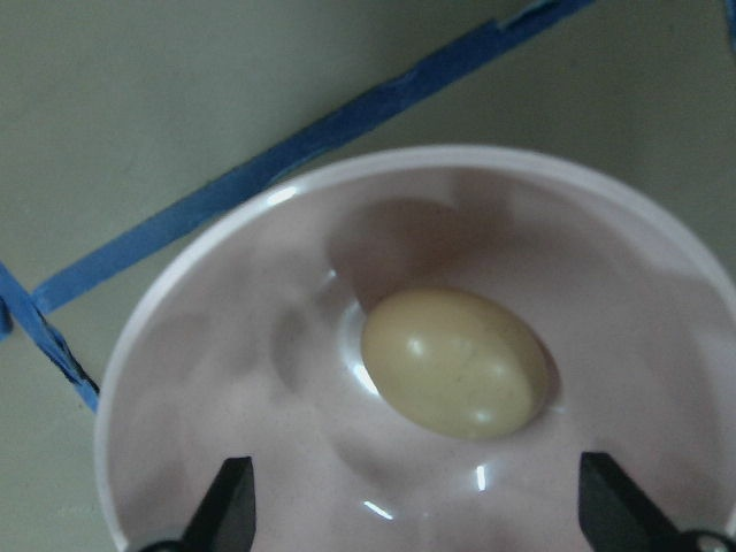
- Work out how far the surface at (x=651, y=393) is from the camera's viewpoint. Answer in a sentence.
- The surface at (x=651, y=393) sits 6.1 inches from the camera.
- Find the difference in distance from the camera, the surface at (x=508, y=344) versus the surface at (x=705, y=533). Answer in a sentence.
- The depth of the surface at (x=508, y=344) minus the depth of the surface at (x=705, y=533) comes out to 2.3 inches.
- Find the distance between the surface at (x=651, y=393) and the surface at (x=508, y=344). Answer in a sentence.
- The distance from the surface at (x=651, y=393) to the surface at (x=508, y=344) is 1.7 inches.
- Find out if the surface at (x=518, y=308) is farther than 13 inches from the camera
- no
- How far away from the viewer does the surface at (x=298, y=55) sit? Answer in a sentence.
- Relative to the camera, the surface at (x=298, y=55) sits at a depth of 6.3 inches.
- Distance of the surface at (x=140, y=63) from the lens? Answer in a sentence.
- In this image, the depth of the surface at (x=140, y=63) is roughly 6.3 inches.
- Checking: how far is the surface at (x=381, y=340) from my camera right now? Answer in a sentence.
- Judging by eye, the surface at (x=381, y=340) is 6.3 inches from the camera.
